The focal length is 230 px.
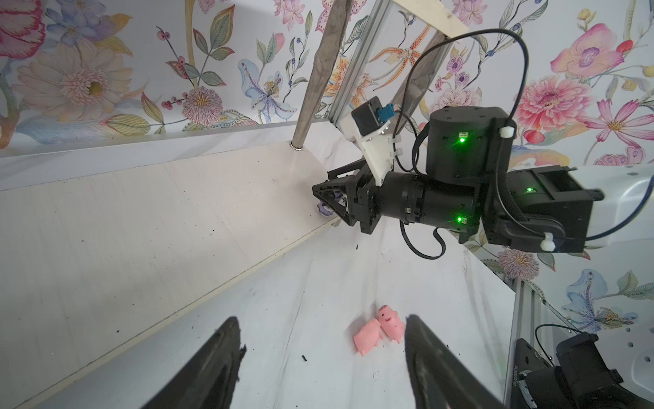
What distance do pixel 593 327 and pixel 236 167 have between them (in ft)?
2.933

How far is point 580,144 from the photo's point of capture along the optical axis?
0.492 metres

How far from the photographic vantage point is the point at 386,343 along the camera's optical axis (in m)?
0.358

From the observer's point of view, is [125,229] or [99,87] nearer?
[125,229]

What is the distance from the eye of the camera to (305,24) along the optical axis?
56.9 centimetres

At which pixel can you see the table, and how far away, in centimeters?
[300,301], 34.8 centimeters

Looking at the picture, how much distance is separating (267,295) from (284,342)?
0.207 ft

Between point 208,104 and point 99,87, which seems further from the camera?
point 208,104

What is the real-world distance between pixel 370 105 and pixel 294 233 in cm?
19.4

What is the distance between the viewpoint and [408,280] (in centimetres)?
46.2

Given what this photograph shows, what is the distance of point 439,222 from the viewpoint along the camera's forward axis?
264 mm

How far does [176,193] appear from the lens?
30.8 centimetres

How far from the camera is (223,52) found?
0.483m

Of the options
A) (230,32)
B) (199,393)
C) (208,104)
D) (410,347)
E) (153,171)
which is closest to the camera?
(199,393)

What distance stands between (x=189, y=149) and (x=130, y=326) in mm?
340

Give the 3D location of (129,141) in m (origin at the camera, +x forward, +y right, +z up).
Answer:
(0.439, -0.370, 0.101)

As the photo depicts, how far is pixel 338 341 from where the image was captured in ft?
1.087

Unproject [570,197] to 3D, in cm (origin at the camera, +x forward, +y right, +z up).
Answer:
(21.1, 22.7, 0.1)
